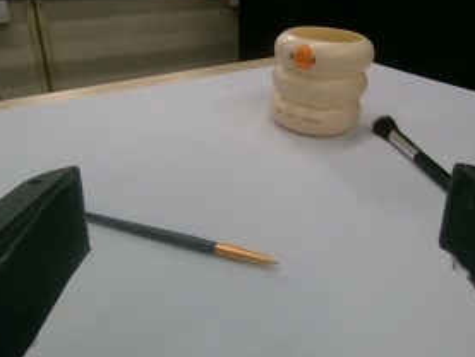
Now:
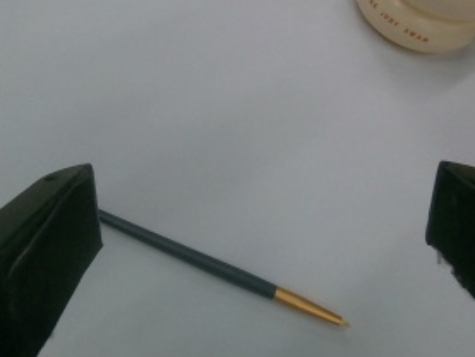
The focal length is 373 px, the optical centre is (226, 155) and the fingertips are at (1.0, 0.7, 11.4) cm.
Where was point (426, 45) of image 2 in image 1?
[320, 127]
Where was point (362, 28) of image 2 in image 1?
[280, 130]
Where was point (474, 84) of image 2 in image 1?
[364, 148]
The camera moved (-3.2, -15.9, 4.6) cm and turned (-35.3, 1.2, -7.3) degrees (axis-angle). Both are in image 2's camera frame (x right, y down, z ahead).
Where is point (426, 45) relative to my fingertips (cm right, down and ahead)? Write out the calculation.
Same point in image 1: (320, 127)
Lens distortion: small
Without the rotation = (320, 127) rotated by (35.3, -1.2, 7.3) degrees = (358, -134)
Shift in y = -134 - 45 = -179 px
Pixels from centre = -134 - 155 = -289 px
Depth = (focal length * move down - pixels from centre * move ahead) / shift = (373 * (-15.9) - (-289) * 4.6) / (-179) = (-5930.7 - (-1329.4)) / (-179) = -4601.3 / (-179) = 25.7 cm
Right of the camera = (x - centre x) * depth / focal length = (426 - 226) * 25.7 / 373 = 13.8 cm
Down from the camera = (y - centre y) * depth / focal length = (45 - 155) * 25.7 / 373 = -7.6 cm
From the fingertips = (right, down, depth) - fingertips = (13.8, -7.6, 25.7) - (1.0, 0.7, 11.4) = (12.8, -8.3, 14.3) cm
Between the fingers? no
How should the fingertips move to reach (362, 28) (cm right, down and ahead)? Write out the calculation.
Same point in image 1: (280, 130)
Lens distortion: small
Without the rotation = (280, 130) rotated by (35.3, -1.2, 7.3) degrees = (307, -137)
Shift in y = -137 - 28 = -165 px
Pixels from centre = -137 - 155 = -292 px
Depth = (focal length * move down - pixels from centre * move ahead) / shift = (373 * (-15.9) - (-292) * 4.6) / (-165) = (-5930.7 - (-1343.2)) / (-165) = -4587.5 / (-165) = 27.8 cm
Right of the camera = (x - centre x) * depth / focal length = (362 - 226) * 27.8 / 373 = 10.1 cm
Down from the camera = (y - centre y) * depth / focal length = (28 - 155) * 27.8 / 373 = -9.5 cm
From the fingertips = (right, down, depth) - fingertips = (10.1, -9.5, 27.8) - (1.0, 0.7, 11.4) = (9.1, -10.2, 16.4) cm
Between the fingers? no
